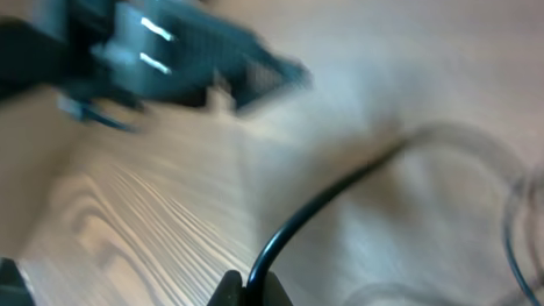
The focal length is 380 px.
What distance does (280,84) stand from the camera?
12.06 inches

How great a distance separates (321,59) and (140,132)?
0.348 metres

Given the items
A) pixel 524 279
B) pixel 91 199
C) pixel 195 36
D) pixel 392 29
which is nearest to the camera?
pixel 195 36

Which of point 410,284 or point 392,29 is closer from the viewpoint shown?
point 410,284

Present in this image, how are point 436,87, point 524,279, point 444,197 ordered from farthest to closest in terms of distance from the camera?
point 436,87
point 444,197
point 524,279

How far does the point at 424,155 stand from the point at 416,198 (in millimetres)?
38

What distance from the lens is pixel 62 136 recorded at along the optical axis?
0.762m

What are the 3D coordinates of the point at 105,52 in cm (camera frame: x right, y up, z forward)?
(-13.2, 7.9, 29.0)

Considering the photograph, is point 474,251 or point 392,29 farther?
point 392,29

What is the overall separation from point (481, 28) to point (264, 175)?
0.819ft

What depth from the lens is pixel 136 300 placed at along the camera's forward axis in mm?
486

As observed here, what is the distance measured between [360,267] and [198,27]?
233mm

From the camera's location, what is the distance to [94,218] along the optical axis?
0.623 m

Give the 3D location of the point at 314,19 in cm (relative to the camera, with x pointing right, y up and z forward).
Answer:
(5.2, 16.4, 46.4)

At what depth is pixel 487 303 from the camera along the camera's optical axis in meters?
0.264

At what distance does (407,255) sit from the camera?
1.003ft

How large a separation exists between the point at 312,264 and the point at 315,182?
0.080 m

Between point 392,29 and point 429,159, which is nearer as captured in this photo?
point 429,159

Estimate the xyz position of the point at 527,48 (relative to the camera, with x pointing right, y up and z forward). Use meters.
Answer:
(0.201, 0.083, 0.305)

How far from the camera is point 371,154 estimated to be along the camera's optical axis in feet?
1.166

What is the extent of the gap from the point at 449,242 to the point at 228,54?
0.705 ft

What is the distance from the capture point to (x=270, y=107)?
0.457 m

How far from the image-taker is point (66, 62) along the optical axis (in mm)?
279
